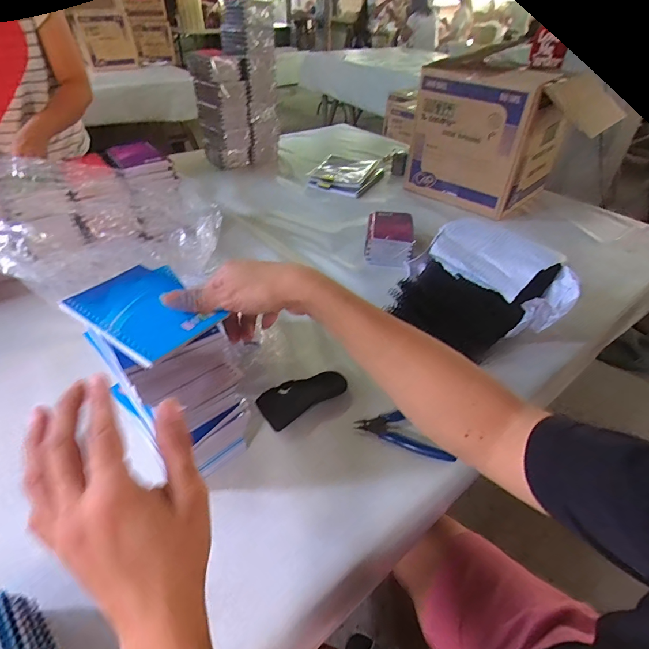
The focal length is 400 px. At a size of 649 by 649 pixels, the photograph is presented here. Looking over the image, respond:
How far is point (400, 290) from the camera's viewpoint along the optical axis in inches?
25.50

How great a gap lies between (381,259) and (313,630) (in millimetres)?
607

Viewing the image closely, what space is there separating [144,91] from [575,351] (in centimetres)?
212.6

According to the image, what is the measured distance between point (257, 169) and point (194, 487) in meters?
1.127

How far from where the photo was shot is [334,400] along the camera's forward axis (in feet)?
1.725

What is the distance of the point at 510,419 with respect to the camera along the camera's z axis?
0.304 m

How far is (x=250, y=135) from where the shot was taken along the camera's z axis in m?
1.125

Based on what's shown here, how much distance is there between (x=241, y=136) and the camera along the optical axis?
1.111 meters

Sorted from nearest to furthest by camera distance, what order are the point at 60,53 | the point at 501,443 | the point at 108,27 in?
the point at 501,443
the point at 60,53
the point at 108,27

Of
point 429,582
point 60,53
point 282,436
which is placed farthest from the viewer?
point 60,53

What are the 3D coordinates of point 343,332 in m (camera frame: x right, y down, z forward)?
(0.016, 0.006, 0.331)

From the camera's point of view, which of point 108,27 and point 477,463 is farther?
point 108,27

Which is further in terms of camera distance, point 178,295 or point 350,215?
point 350,215

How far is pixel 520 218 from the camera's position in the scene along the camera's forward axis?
1065 mm

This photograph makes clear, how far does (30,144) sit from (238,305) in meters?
0.899

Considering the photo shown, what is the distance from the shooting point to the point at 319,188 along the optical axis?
3.493 feet

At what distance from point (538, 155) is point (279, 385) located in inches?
31.69

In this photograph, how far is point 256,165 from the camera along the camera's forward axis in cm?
120.0

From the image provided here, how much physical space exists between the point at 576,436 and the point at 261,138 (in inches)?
44.15

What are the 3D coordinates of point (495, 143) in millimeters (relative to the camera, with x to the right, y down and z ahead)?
(376, -397, 872)

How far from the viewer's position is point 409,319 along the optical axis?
0.651 meters

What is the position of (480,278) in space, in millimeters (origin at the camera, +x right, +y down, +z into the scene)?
(230, -69, 586)

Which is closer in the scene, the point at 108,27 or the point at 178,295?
the point at 178,295
